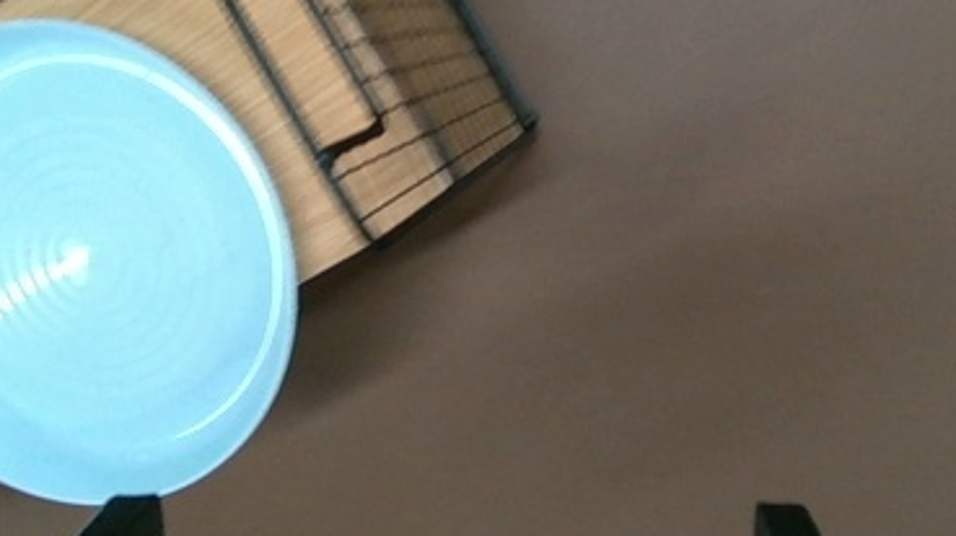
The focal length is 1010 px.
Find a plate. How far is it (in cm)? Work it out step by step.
Position in the image: (71, 270)
Edges: (68, 24), (68, 501)
Size in pixels = 501 - 24 = 477 px
Physical size: about 18.6 cm
Distance from the camera = focal length * physical size / size in pixels = 1010 * 18.6 / 477 = 39.4 cm
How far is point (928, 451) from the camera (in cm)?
50.2
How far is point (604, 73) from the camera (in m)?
0.505
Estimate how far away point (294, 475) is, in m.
0.574
